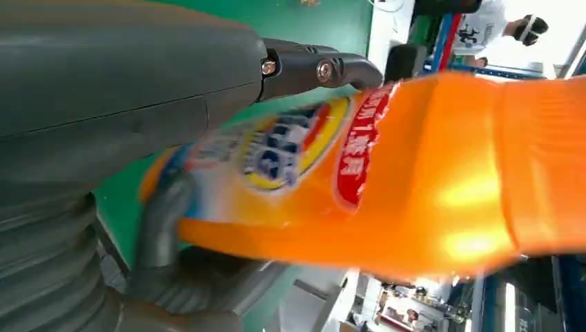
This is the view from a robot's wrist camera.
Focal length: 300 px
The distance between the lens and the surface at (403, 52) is 40.3 in.
